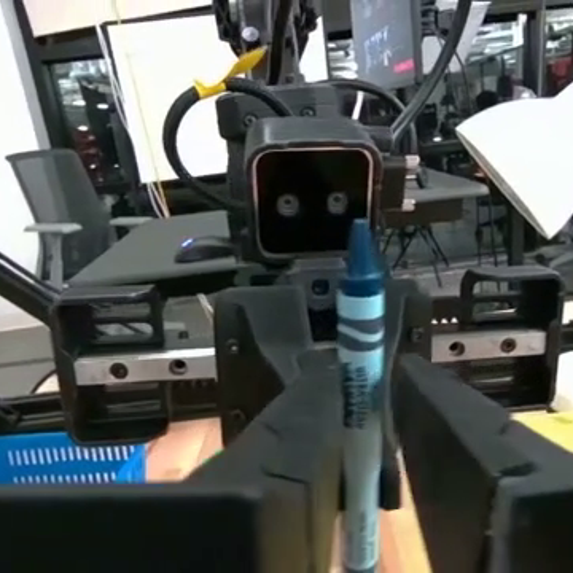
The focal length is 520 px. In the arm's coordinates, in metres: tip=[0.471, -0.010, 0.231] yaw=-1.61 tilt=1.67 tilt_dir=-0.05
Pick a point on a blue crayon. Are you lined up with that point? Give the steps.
Blue crayon: at (360, 287)
Going straight down, the gripper lands at: (384, 476)
Gap right in the image ≈ -0.003 m
Gap up in the image ≈ -0.009 m (as if seen from straight overhead; perspective puts the point's pixel above the landing spot)
Image right, in the arm's axes = (cos(yaw), sin(yaw)) = (cos(-1.61), sin(-1.61)) = (-0.039, -0.999)
Image up, in the arm's axes = (-sin(yaw), cos(yaw)) = (0.999, -0.039)
Move = gap right × image right + gap up × image up = -0.003 × (-0.039, -0.999) + (-0.009) × (0.999, -0.039) = (-0.009, 0.003) m
Target = tip + move = (0.471, -0.010) + (-0.009, 0.003) = (0.462, -0.007) m
Distance to move = √((-0.009)² + 0.003²) = 0.009 m
Lined up (within 0.02 m)? 0.009 < 0.02, so yes
